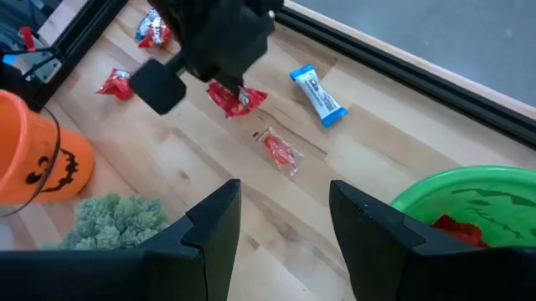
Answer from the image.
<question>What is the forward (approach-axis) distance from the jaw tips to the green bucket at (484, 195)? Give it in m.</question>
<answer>0.09 meters more.</answer>
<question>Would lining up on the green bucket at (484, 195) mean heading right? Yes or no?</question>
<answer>yes</answer>
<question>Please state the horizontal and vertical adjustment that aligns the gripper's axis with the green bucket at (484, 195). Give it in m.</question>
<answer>It's 0.16 meters right and 0.05 meters down.</answer>
